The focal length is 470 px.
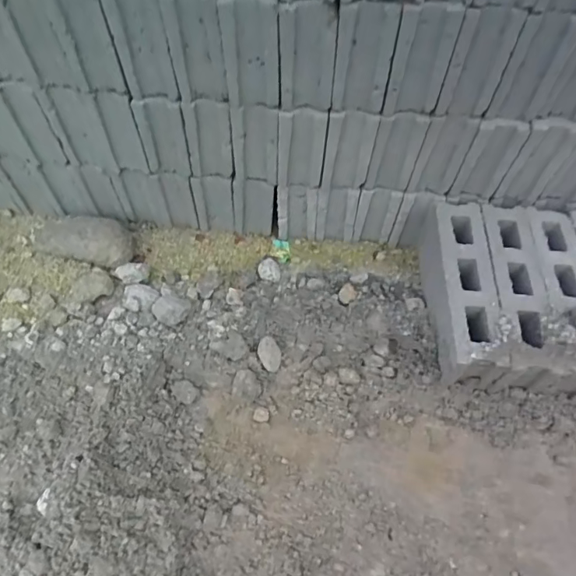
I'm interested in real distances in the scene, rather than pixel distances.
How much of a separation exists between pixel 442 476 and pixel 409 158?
2.196 ft

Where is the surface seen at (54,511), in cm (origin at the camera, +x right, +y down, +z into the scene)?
(-38.8, 37.3, 78.8)

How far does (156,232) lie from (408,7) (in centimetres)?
80.6

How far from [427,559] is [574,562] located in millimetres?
278

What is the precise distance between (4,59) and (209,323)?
658 millimetres

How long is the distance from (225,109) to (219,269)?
417mm

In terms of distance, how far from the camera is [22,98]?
3.194 ft

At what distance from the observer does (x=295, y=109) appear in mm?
923

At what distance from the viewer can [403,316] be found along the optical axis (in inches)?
43.73

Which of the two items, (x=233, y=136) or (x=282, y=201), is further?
(x=282, y=201)

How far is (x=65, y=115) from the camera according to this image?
0.99 meters

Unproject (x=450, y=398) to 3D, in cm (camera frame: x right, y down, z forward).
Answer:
(34.1, 23.2, 99.5)

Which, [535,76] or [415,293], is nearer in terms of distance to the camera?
[535,76]

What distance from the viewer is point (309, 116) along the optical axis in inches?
37.06

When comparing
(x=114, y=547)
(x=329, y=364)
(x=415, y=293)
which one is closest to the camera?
(x=114, y=547)

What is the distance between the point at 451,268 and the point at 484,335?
0.547 ft

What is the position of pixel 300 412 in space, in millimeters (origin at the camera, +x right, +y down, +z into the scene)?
(27, 266, 1007)

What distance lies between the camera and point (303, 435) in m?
0.99

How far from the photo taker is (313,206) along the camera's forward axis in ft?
3.78

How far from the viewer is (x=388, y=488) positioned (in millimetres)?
937

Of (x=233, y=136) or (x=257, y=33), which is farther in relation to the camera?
(x=233, y=136)

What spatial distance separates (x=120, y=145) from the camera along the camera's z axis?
3.437 ft

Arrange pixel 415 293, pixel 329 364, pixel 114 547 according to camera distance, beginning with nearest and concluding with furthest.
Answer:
1. pixel 114 547
2. pixel 329 364
3. pixel 415 293
